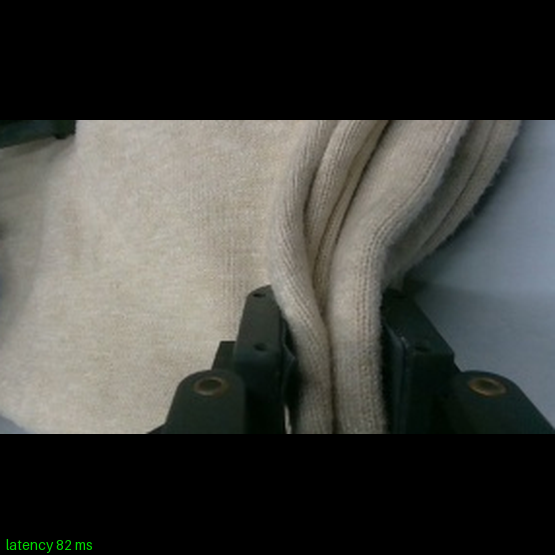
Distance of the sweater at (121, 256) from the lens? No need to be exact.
0.13 meters
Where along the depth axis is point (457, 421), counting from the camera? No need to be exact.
0.06 meters
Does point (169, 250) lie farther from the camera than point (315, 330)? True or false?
true
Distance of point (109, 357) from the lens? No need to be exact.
0.13 meters
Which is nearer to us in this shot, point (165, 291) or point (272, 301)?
point (272, 301)
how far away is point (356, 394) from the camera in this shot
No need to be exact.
0.07 meters
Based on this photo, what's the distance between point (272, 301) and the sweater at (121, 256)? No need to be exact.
0.07 meters
